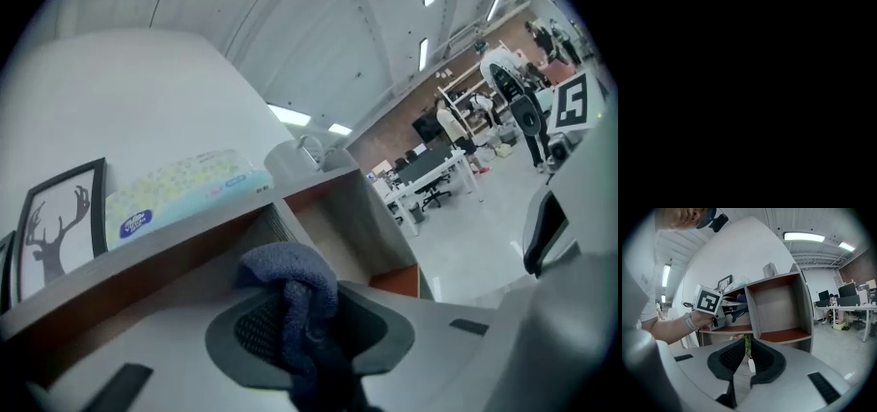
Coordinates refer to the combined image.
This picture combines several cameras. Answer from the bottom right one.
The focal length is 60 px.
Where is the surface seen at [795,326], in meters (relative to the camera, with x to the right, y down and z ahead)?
(0.284, 0.107, 0.304)

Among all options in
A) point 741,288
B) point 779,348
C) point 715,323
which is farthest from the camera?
point 741,288

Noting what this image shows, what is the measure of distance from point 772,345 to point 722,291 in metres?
0.484

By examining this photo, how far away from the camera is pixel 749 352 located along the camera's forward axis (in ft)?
1.035

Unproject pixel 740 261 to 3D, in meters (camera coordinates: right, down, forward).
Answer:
(-0.072, -0.401, 0.424)

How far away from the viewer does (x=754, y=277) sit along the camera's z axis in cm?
38.4

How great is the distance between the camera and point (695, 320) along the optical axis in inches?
6.41

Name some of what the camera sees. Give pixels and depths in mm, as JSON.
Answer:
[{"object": "small white vase", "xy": [751, 363], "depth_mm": 320}]

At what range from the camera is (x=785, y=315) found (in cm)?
32.8

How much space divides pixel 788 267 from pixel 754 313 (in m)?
0.373

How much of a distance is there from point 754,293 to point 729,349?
1.185ft

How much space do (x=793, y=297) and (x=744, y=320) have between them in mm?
351

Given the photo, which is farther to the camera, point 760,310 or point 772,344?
point 760,310

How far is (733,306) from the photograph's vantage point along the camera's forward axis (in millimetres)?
216

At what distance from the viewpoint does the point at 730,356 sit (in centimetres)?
6.5

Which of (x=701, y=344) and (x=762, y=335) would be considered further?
(x=701, y=344)

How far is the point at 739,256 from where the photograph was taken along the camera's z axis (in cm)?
42.6

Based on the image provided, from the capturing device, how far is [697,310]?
16.3cm
